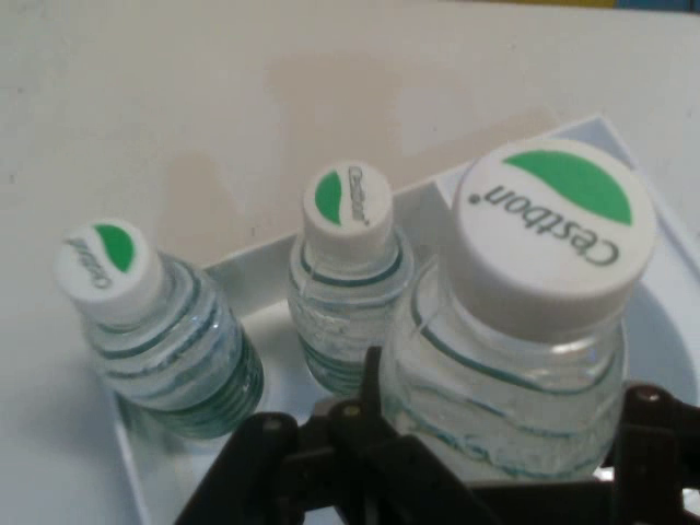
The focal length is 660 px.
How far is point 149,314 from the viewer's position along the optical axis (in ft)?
0.798

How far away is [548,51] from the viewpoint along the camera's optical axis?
51.6 cm

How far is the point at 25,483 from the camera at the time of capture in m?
0.380

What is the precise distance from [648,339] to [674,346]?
12 millimetres

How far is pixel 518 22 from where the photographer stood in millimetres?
530

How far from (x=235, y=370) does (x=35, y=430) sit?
0.164 m

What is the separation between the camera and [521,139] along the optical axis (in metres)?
0.480

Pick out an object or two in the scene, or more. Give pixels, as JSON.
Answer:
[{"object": "clear water bottle", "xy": [536, 329]}]

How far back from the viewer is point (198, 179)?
0.470m

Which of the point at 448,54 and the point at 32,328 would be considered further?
the point at 448,54

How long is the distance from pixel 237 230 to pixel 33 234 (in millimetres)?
138

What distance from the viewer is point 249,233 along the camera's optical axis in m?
0.450

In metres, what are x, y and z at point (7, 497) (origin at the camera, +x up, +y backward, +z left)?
(-0.134, -0.377, 0.194)

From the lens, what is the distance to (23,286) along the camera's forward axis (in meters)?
0.435

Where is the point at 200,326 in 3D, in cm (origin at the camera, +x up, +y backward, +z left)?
(-2.6, -26.9, 6.1)

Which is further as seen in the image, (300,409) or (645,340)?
(300,409)

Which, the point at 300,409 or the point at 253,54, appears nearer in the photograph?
the point at 300,409

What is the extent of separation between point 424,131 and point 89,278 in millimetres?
314
